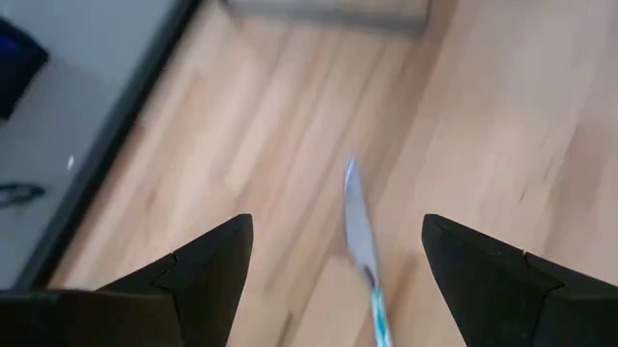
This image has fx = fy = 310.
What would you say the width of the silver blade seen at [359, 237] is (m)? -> The real-world width of the silver blade seen at [359, 237] is close to 0.018 m.
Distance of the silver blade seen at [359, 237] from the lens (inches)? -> Relative to the camera, the silver blade seen at [359, 237] sits at a depth of 9.6 in.
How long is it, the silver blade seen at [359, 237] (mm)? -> Measured along its longest side, the silver blade seen at [359, 237] is about 85 mm.
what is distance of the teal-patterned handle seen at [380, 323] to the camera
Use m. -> The z-distance from the camera to the teal-patterned handle seen at [380, 323] is 0.221 m.
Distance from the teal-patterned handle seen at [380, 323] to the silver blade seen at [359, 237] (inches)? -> The actual distance between the silver blade seen at [359, 237] and the teal-patterned handle seen at [380, 323] is close to 2.5 in.
